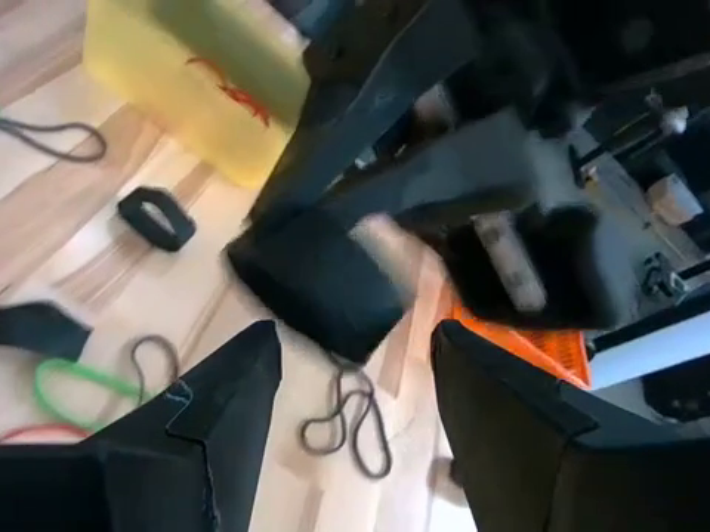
Find which of the point at (127, 138) and the point at (590, 308) lies farther from the camera. It would be the point at (127, 138).
How far apart are the point at (345, 163) and the point at (127, 138) in real space, point to point? It's about 0.285 meters.
how far is the point at (590, 308) from the point at (536, 380) in real life My estimate is 0.099 meters.
Would you say the point at (290, 34) or the point at (536, 380) is farther from the camera? That would be the point at (290, 34).
